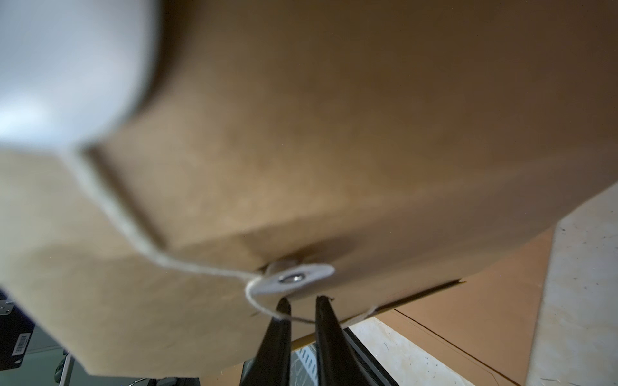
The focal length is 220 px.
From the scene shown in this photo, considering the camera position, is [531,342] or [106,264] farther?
[531,342]

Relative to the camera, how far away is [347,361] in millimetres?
61

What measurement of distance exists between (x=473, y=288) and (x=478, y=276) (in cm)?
1.6

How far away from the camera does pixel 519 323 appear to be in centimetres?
24.2

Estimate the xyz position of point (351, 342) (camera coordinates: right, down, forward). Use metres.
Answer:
(0.092, 0.267, 0.395)

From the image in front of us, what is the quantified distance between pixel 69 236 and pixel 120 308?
34 millimetres

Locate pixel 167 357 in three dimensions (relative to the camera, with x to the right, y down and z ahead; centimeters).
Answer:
(-6.7, 8.0, 10.8)

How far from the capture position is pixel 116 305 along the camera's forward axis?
6.4cm

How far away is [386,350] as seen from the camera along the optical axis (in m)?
0.345

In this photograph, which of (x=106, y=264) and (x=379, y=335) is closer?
(x=106, y=264)

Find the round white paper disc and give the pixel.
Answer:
(291, 277)

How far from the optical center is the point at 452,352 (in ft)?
0.915

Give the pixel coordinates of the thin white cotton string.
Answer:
[110,214]

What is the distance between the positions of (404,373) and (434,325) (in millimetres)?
85

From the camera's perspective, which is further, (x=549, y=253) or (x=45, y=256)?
(x=549, y=253)

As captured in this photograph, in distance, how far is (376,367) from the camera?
1.157 feet

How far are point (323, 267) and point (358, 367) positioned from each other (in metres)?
0.027

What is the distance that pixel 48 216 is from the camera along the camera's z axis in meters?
0.041

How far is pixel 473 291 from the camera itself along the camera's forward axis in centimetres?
27.5
